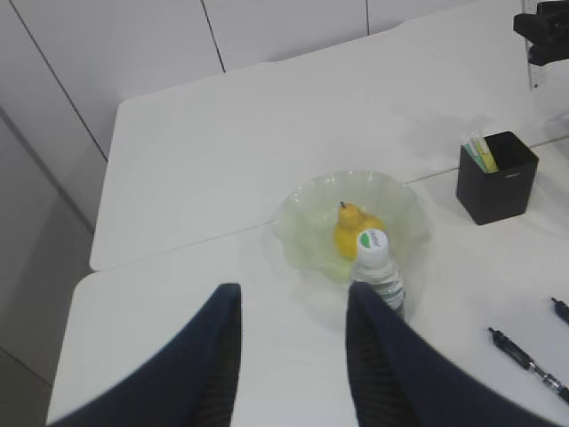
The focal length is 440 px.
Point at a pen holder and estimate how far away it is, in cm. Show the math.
Location: (496, 196)
Endpoints: (457, 187), (536, 167)
Apparent size = sqrt((536 - 457)^2 + (187 - 167)^2) = 81 px
Actual size: about 11.6 cm
Distance from the camera = focal length * actual size / apparent size = 440 * 11.6 / 81 = 63.0 cm
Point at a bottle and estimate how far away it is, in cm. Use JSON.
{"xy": [374, 267], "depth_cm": 44.3}
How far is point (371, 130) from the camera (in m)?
0.869
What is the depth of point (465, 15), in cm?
112.7
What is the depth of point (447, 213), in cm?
67.5
